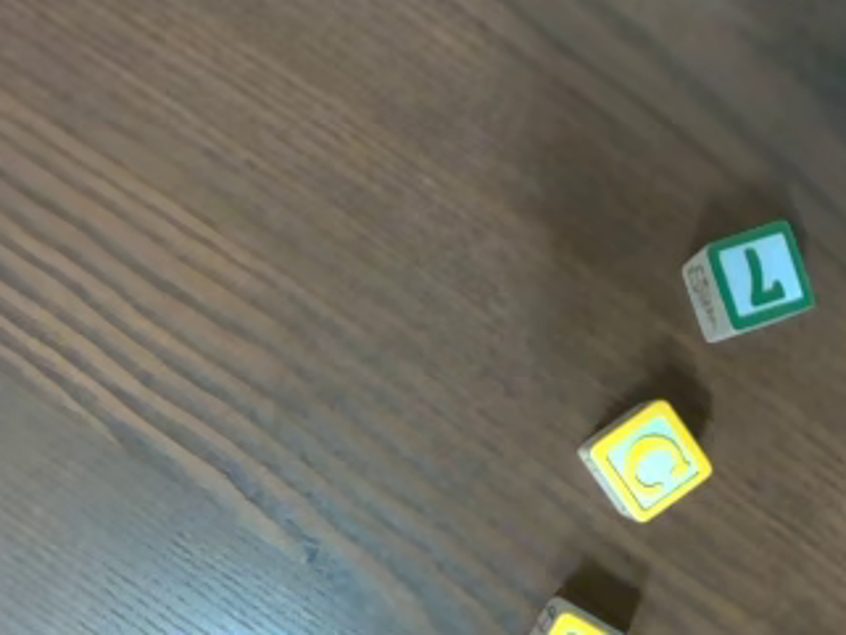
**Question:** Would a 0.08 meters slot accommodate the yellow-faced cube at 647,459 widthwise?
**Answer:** yep

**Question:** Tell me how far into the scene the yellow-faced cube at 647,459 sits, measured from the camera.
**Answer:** It's roughly 275 millimeters from the lens.

